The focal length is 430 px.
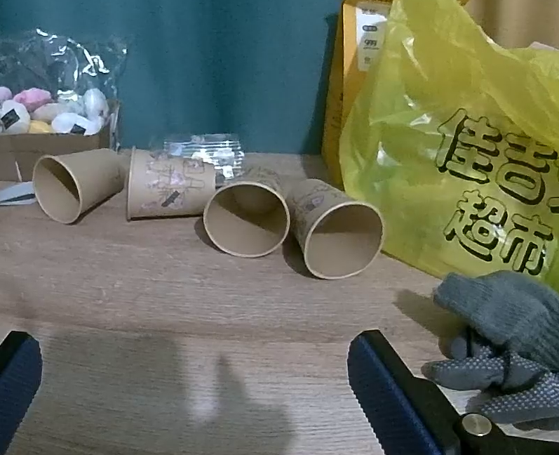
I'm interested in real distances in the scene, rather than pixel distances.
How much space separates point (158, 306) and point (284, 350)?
10.2 cm

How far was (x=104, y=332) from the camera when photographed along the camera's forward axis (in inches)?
11.25

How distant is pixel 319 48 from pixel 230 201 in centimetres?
24.8

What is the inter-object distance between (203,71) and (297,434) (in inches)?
18.60

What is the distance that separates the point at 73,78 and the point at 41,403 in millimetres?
407

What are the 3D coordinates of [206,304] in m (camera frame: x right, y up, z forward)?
(-0.055, -0.059, 0.327)

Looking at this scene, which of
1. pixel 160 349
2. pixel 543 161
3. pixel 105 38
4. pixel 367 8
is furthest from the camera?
pixel 105 38

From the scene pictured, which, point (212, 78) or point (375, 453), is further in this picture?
point (212, 78)

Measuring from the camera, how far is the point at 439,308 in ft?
1.119

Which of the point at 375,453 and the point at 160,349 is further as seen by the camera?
the point at 160,349

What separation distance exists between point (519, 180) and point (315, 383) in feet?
0.797

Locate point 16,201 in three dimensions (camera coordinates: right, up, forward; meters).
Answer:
(-0.292, 0.028, 0.420)

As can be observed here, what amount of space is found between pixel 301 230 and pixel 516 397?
0.690ft

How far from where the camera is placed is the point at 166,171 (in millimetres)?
397

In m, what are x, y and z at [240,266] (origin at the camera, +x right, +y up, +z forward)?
(-0.034, -0.034, 0.374)

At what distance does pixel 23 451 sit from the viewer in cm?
19.2

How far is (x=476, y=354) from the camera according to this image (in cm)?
27.6

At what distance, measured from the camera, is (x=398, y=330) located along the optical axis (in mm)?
318

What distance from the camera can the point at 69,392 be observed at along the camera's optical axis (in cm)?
23.6

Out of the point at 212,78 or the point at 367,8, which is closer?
the point at 367,8

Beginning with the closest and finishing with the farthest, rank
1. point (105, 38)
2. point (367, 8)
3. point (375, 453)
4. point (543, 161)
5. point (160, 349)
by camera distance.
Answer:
1. point (375, 453)
2. point (160, 349)
3. point (543, 161)
4. point (367, 8)
5. point (105, 38)

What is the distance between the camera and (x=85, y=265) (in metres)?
0.349

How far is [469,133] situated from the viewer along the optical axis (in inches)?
14.36
